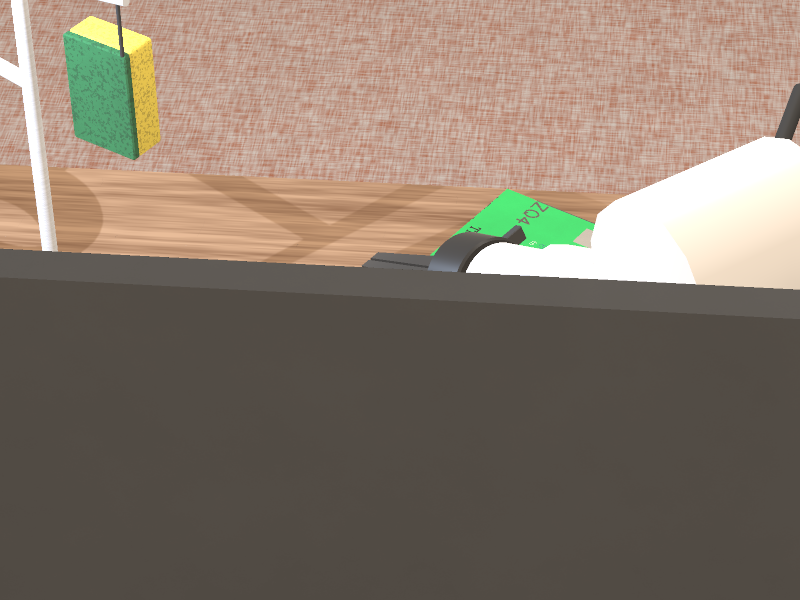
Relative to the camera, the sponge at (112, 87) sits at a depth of 6 feet.
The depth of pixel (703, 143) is 11 feet.
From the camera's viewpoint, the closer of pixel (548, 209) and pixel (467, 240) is pixel (467, 240).
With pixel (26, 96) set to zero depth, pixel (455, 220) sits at 1 foot.
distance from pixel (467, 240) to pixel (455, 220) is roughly 2 feet
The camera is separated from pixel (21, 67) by 6 feet.
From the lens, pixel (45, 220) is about 6 feet away.
